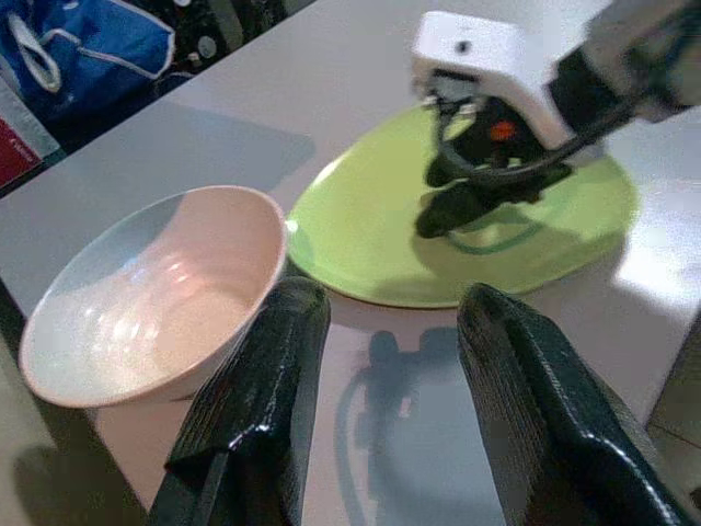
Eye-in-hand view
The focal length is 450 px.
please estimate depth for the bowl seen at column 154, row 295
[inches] I'd estimate 12.2 in.
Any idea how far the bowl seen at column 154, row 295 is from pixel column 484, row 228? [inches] Straight line: 8.9 in.
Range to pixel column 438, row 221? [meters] I'd say 0.272 m.
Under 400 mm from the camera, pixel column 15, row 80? No.
